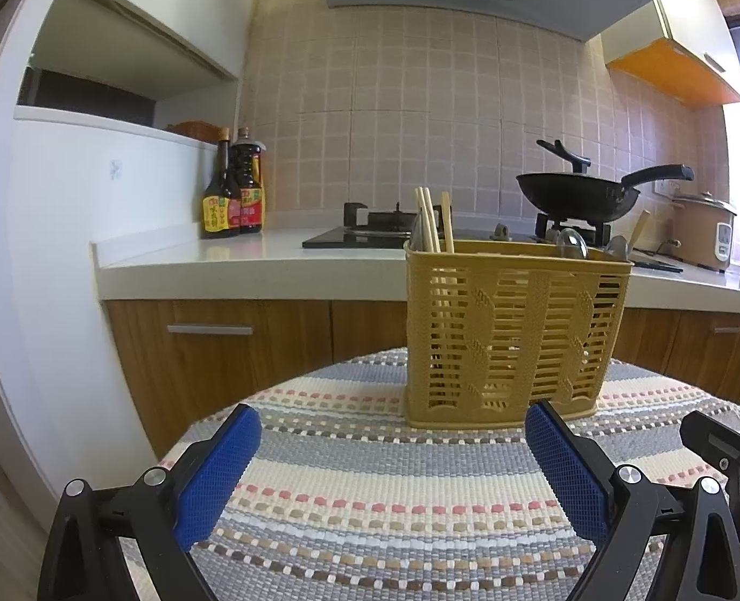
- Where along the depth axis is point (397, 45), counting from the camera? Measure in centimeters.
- about 80 centimeters
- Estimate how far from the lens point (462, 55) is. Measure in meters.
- about 0.80 meters
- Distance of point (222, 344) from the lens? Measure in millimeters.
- about 435 millimeters
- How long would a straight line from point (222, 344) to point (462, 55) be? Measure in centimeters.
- about 103 centimeters
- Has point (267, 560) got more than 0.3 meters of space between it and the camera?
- nope
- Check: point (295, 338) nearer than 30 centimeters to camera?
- nope
